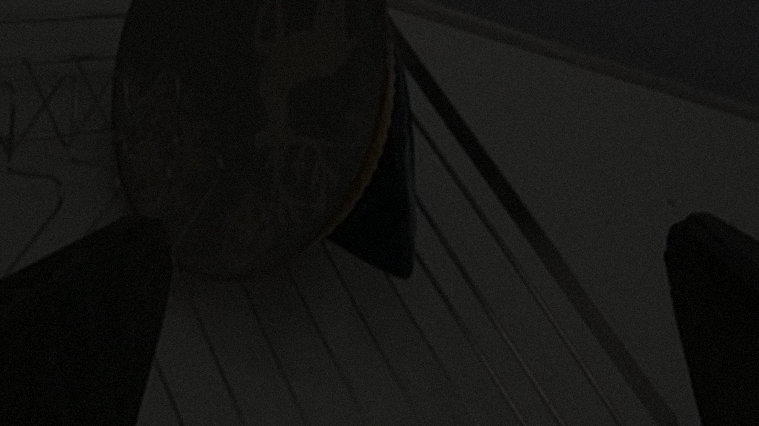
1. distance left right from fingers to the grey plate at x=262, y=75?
3.7 inches left.
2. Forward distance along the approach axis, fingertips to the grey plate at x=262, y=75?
Approximately 9.4 inches.
